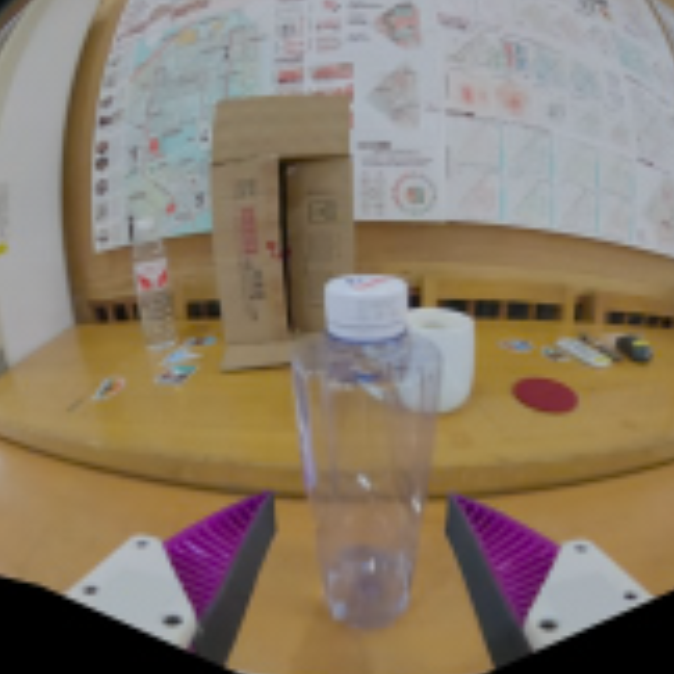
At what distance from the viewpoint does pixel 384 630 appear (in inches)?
7.59

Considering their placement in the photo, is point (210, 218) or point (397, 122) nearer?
point (397, 122)

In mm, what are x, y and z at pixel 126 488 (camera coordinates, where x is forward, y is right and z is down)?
(330, -239, 164)

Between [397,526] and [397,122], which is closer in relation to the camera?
[397,526]

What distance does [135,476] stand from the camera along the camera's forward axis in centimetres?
34.9

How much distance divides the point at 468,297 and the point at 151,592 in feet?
2.453

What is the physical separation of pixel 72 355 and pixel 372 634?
0.725m

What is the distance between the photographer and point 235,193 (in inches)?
19.98

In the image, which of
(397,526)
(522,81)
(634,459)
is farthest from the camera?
(522,81)

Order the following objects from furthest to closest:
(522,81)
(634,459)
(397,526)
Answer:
(522,81) → (634,459) → (397,526)

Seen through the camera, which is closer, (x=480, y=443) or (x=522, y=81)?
(x=480, y=443)

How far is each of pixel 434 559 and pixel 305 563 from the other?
4.22 inches

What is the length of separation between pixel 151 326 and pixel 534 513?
0.619 metres

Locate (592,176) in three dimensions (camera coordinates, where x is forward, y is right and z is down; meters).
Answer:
(0.607, 0.564, -0.377)

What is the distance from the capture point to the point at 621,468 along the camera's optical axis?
29.8 centimetres

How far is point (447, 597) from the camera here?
216mm

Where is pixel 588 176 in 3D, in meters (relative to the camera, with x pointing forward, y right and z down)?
(0.609, 0.553, -0.375)

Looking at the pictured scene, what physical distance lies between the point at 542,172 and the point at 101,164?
103.8 cm

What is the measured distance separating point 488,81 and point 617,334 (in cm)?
61.1

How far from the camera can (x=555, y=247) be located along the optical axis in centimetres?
69.2

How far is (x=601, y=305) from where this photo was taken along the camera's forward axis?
67.9 centimetres

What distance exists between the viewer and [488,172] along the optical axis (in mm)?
642

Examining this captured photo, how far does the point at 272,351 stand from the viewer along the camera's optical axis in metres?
0.555
